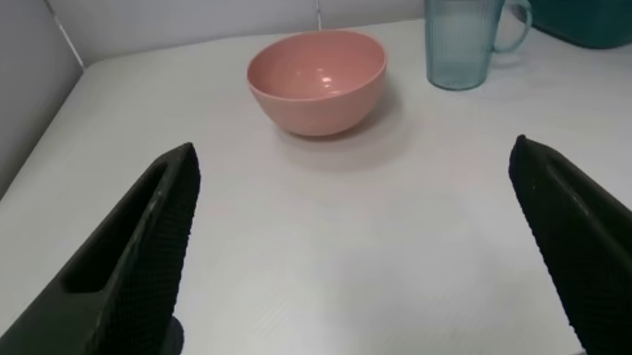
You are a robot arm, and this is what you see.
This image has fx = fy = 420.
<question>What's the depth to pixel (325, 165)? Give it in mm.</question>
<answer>422</answer>
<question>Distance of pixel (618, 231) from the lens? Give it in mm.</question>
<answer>84</answer>
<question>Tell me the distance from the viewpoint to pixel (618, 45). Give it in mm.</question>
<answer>506</answer>
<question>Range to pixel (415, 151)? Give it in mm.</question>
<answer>420</answer>
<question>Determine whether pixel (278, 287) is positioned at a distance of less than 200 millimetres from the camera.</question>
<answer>No.</answer>
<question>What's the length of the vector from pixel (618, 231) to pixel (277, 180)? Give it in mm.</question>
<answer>348</answer>
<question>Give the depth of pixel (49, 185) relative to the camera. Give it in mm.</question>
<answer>463</answer>
